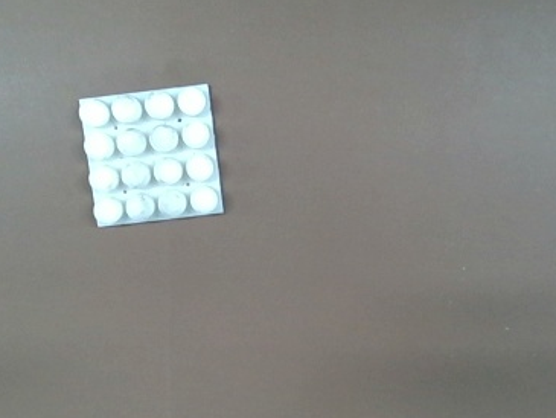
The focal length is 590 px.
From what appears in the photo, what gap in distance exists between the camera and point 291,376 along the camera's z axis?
2.012ft

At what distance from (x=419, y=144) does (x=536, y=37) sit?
0.152m

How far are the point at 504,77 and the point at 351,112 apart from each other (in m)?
0.155

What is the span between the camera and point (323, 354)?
61.2 cm

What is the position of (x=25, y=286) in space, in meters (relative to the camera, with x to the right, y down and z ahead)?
(-0.262, 0.080, 0.596)

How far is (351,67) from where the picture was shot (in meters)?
0.590

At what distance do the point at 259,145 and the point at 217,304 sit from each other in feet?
0.550

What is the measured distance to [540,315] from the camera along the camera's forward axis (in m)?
0.616

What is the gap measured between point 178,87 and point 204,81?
2.6 cm

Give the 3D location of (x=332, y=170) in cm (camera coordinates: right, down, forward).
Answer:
(5.4, -3.8, 59.7)

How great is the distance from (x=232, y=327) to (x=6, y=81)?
33.5 cm

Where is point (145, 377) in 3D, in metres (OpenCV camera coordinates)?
(-0.140, 0.178, 0.608)

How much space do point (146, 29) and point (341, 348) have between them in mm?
377

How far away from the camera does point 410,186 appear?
601 mm

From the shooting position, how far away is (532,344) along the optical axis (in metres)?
0.618

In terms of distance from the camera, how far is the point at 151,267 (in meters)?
0.599

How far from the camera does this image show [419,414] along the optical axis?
2.038 ft

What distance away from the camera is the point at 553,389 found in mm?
623
